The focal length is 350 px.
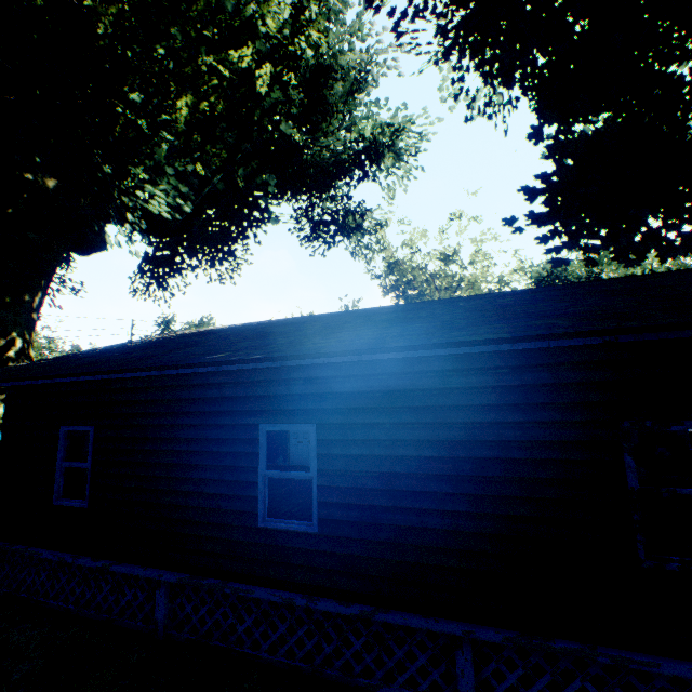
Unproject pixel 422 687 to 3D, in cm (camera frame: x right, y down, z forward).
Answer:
(100, 446, 452)

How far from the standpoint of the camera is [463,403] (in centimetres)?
476

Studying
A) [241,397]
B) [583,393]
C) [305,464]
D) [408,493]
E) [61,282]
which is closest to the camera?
[583,393]

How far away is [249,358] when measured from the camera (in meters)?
4.46

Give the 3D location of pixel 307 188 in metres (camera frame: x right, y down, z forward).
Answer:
(-3.17, -12.98, 28.55)

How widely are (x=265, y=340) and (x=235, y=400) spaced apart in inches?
46.9

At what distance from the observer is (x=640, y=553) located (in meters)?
3.89

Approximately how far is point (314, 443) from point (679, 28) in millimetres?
10103

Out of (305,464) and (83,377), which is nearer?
(83,377)

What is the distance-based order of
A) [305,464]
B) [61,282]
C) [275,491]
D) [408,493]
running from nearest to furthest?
[408,493], [275,491], [305,464], [61,282]

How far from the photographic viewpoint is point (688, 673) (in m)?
3.56

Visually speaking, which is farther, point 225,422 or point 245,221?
point 245,221

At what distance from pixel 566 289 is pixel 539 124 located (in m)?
3.76

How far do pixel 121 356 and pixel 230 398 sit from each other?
294cm

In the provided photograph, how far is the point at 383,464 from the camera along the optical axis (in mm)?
5016

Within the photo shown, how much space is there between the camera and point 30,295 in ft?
50.1

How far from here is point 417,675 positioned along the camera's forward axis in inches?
180

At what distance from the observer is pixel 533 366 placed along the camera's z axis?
14.9 ft

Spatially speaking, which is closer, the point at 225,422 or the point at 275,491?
the point at 225,422

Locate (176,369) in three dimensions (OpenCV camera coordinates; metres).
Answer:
(-2.44, 0.34, 4.99)

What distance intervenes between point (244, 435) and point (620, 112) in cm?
973

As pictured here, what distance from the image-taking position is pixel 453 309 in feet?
22.4

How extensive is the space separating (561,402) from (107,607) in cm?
857
